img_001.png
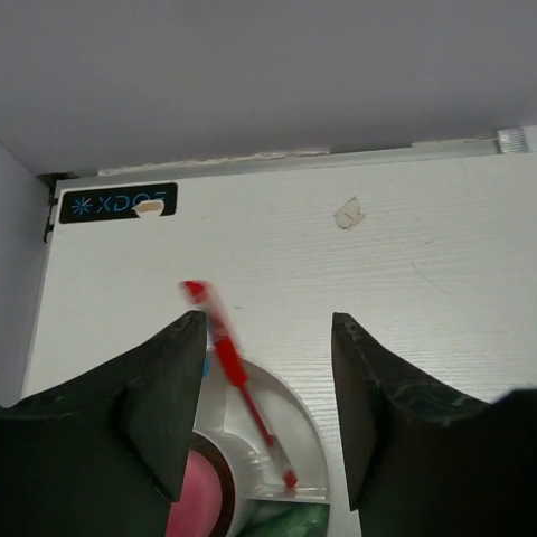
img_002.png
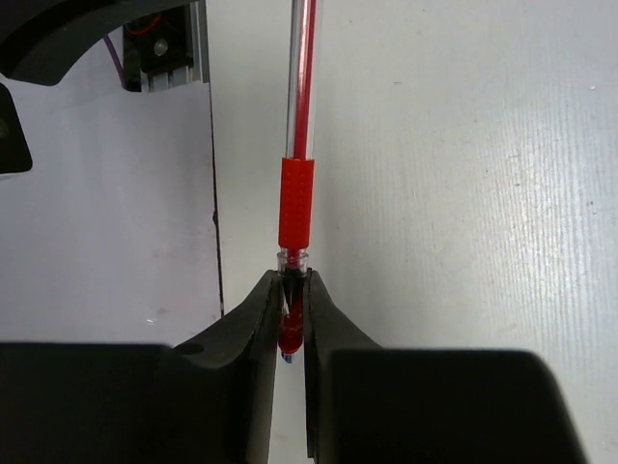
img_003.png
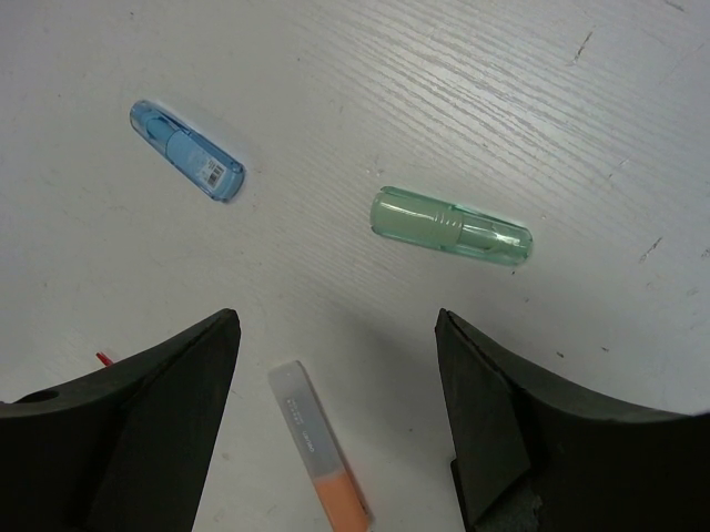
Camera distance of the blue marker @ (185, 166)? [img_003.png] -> About 26.4cm.
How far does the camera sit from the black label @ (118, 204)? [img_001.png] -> Around 40.5cm.
